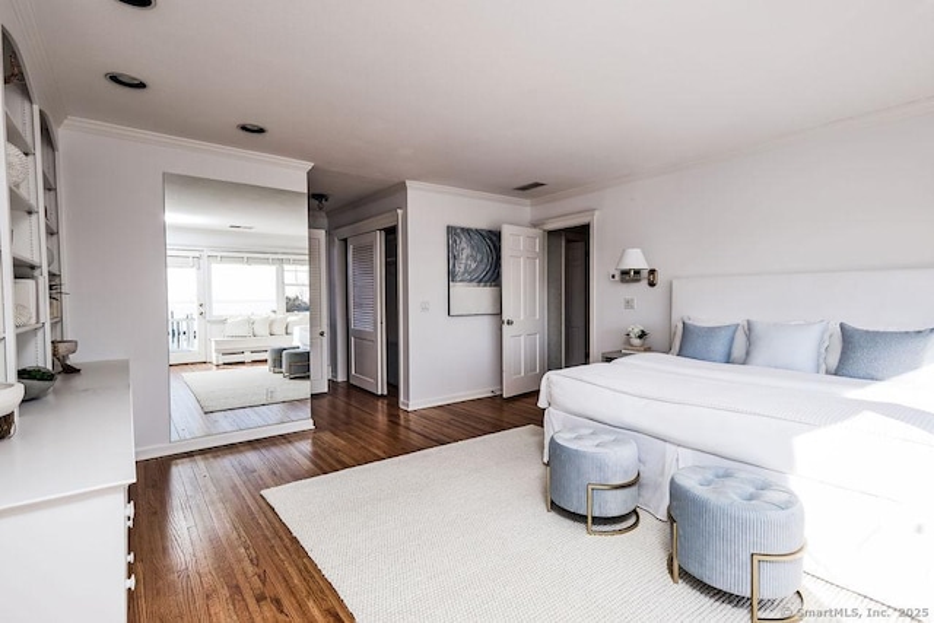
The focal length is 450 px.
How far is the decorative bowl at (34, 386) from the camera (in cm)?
201.1
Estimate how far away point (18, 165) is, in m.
1.790
